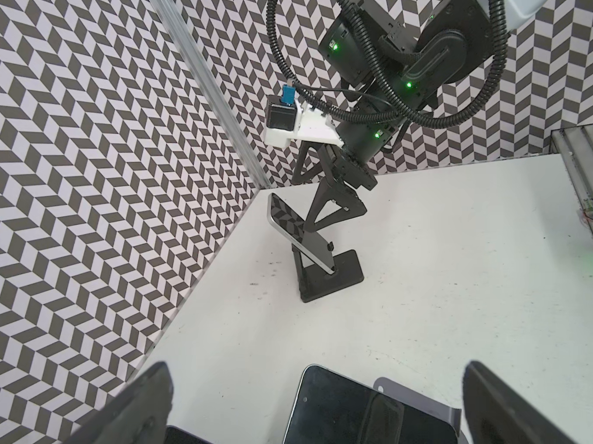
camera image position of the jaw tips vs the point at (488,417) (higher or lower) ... higher
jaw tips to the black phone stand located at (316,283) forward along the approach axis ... 34.5 cm
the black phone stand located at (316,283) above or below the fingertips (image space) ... above
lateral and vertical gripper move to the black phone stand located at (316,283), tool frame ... 1.4 cm right, 25.6 cm down
